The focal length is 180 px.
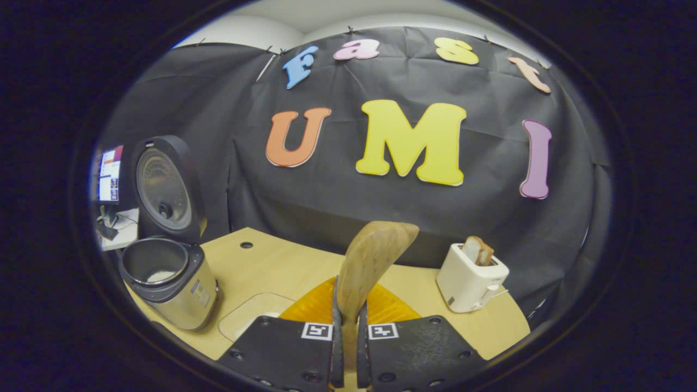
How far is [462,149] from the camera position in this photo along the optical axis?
17.21 inches

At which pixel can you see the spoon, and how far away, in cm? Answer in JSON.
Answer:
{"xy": [373, 261], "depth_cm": 8.4}

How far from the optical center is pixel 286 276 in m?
0.46

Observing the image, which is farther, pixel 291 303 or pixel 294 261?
pixel 294 261

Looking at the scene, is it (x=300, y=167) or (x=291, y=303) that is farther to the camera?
(x=300, y=167)

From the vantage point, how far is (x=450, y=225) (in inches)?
19.19

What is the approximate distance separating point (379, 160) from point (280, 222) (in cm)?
52.8

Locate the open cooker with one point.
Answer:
(169, 283)

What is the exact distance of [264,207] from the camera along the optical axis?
2.515 ft

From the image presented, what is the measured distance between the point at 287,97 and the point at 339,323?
0.98 m

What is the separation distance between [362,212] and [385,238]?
51.3cm

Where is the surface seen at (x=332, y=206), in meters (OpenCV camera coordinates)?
(-0.062, 0.027, 0.634)

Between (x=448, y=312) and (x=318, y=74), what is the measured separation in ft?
3.82

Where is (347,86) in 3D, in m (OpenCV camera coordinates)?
(-0.011, -0.540, 0.586)

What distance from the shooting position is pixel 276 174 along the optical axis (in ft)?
2.34

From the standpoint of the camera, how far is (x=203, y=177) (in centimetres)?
69.6

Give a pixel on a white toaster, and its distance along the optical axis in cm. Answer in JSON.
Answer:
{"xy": [471, 280], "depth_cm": 29.0}

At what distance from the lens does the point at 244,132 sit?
769 mm

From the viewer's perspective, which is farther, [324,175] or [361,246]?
[324,175]

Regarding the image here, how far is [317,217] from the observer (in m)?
0.67
